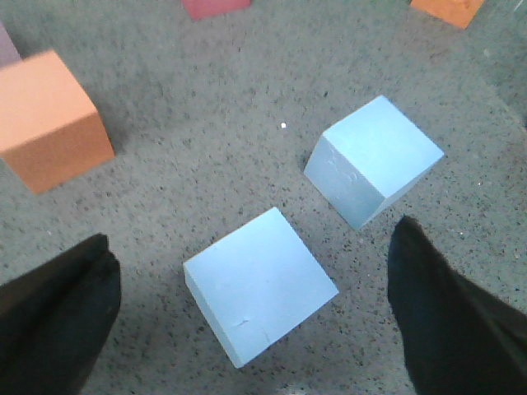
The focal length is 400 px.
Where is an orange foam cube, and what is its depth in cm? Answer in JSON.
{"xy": [53, 137], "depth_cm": 24.4}
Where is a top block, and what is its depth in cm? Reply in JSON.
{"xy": [368, 160], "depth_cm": 25.5}
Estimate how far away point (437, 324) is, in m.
0.082
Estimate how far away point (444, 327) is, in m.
0.080
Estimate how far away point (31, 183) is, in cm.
26.7
